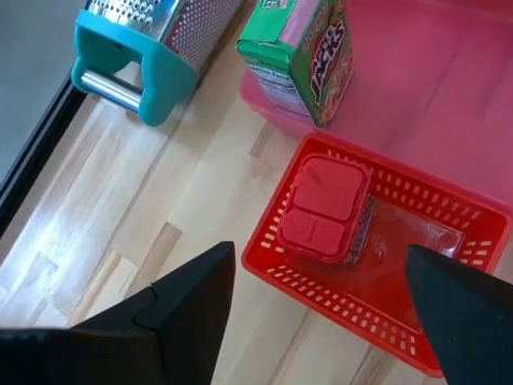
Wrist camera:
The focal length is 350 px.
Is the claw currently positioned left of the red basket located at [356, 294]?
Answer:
Yes
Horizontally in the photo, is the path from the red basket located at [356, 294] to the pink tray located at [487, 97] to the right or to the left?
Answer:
Right
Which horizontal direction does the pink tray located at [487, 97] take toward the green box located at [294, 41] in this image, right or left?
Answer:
Left
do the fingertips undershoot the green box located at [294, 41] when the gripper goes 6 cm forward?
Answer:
Yes
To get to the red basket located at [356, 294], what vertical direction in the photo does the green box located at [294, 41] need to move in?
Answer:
Down
